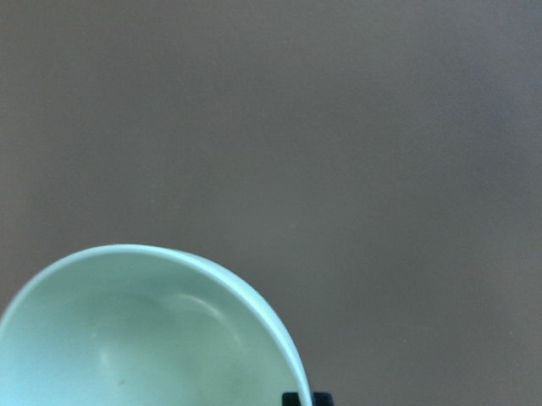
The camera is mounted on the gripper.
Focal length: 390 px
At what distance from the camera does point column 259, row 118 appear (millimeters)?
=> Estimated at 193 mm.
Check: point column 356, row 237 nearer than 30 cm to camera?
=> yes
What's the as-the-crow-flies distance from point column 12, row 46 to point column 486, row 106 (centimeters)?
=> Around 24.9 cm, point to point.
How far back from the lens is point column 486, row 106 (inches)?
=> About 6.7 in.
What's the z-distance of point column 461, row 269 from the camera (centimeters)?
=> Somewhere near 17.9 cm.
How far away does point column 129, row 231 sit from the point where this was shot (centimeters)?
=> Approximately 21.4 cm.
